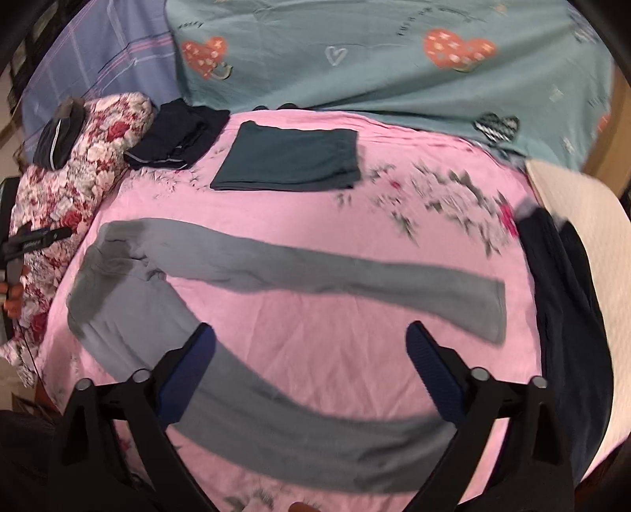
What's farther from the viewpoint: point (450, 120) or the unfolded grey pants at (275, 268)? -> My answer is point (450, 120).
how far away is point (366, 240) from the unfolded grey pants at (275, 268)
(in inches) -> roughly 5.1 in
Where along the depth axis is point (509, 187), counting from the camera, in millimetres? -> About 390 mm from the camera.
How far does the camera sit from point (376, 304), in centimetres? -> It's about 28.2 cm away.
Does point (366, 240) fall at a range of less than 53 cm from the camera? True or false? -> True
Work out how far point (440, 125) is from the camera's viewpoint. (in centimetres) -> I'd estimate 44.1 cm.
